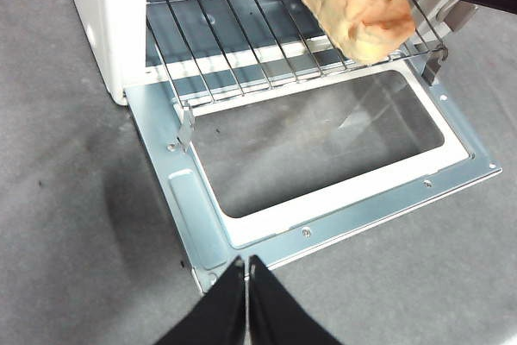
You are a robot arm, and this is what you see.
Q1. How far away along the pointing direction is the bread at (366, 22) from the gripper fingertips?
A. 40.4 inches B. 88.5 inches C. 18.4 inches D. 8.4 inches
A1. D

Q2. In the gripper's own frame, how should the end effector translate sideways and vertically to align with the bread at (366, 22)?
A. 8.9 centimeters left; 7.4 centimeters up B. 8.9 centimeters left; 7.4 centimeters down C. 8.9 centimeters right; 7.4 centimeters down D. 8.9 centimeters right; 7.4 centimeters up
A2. D

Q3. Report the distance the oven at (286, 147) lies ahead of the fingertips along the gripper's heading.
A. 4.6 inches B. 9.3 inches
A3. B

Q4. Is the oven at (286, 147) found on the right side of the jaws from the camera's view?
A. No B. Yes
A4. B

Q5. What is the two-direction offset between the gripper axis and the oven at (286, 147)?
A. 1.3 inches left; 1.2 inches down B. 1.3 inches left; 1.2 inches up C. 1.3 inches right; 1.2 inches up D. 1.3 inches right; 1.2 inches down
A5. D

